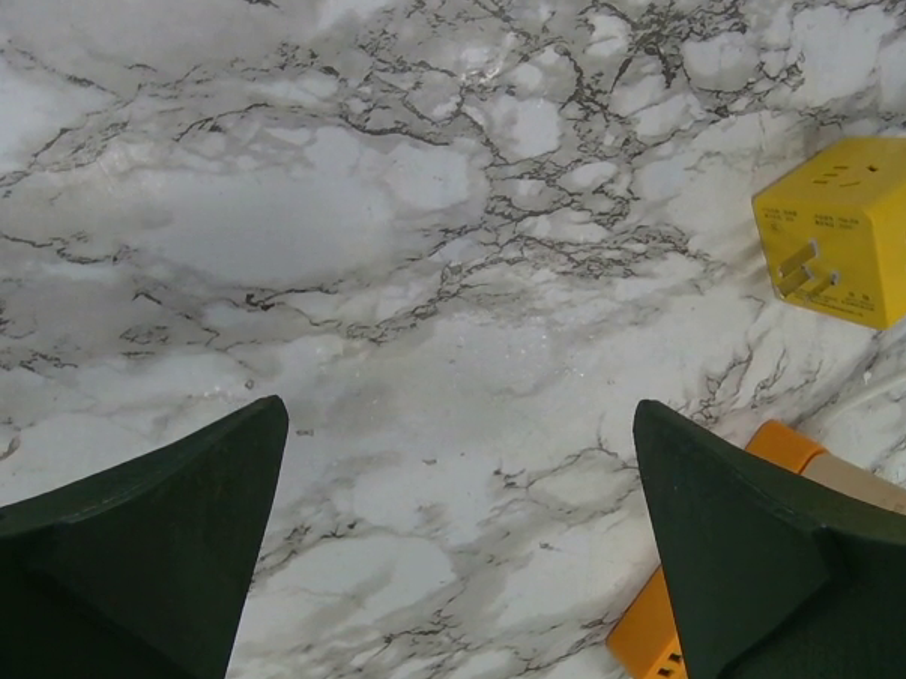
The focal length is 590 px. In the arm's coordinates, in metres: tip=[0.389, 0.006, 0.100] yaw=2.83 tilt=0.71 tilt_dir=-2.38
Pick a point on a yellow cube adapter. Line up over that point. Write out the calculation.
Yellow cube adapter: pixel (860, 226)
Where the gripper would land: (383, 333)
Gap right in the image ≈ 0.178 m
Gap up in the image ≈ 0.040 m
Image right, in the arm's axes = (cos(yaw), sin(yaw)) = (cos(2.83), sin(2.83)) = (-0.952, 0.307)
Image up, in the arm's axes = (-sin(yaw), cos(yaw)) = (-0.307, -0.952)
Move = gap right × image right + gap up × image up = 0.178 × (-0.952, 0.307) + 0.040 × (-0.307, -0.952) = (-0.182, 0.017) m
Goal = tip + move = (0.389, 0.006) + (-0.182, 0.017) = (0.207, 0.023) m
Length of the move = √((-0.182)² + 0.017²) = 0.183 m
Lined up already (within 0.02 m)? 0.183 ≥ 0.02, so no
